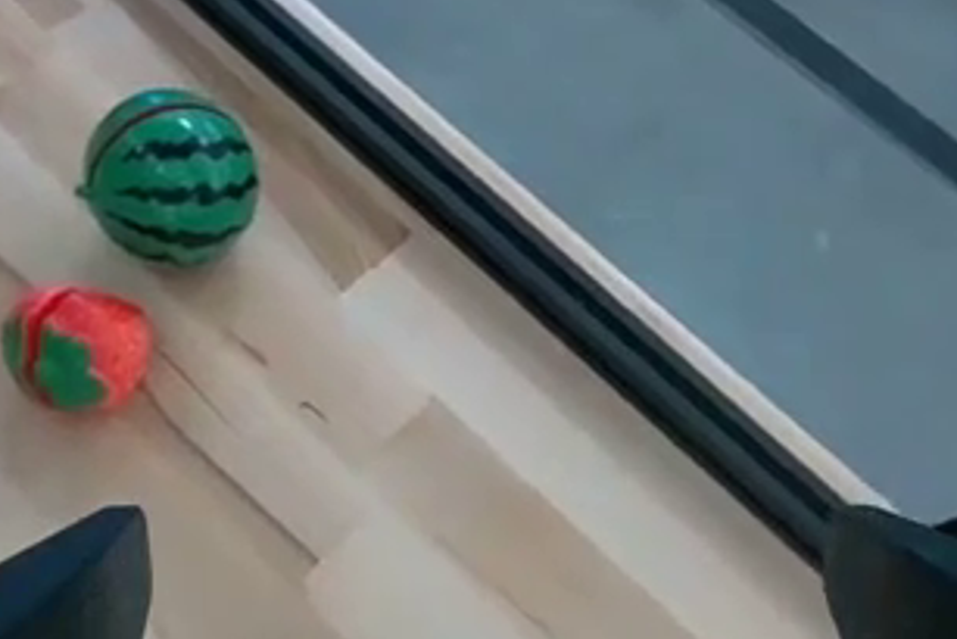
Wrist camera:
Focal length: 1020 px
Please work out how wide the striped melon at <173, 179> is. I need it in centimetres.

Best guess: 5.9 cm.

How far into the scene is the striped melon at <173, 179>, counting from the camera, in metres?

About 0.347 m from the camera.

